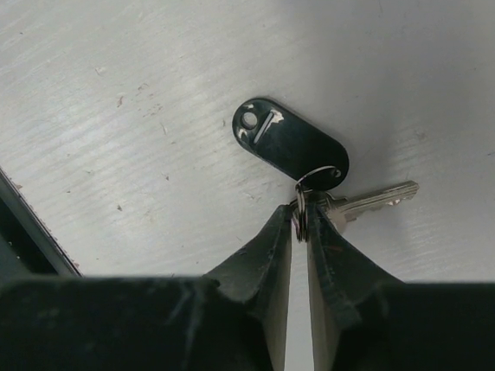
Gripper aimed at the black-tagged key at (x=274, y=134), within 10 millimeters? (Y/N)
N.
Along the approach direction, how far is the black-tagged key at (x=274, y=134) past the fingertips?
Around 1.9 centimeters.
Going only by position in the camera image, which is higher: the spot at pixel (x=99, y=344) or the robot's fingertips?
The robot's fingertips.
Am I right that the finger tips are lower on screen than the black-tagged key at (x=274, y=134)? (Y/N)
Y.
